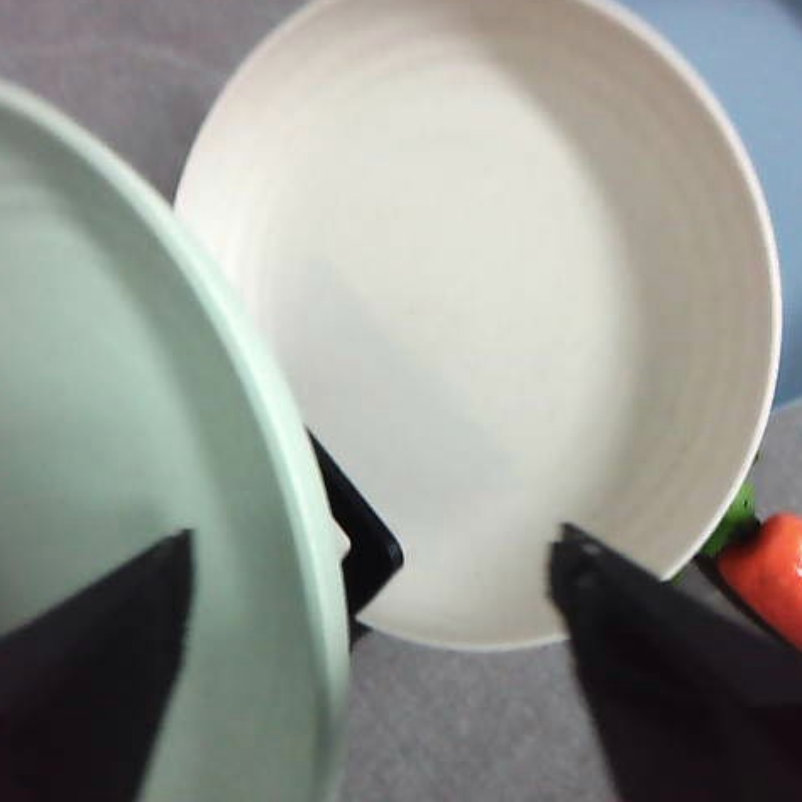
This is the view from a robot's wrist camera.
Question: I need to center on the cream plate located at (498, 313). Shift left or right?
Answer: Right

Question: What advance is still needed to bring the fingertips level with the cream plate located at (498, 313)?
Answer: Around 4.5 in

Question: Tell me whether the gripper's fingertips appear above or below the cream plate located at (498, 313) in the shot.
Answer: Below

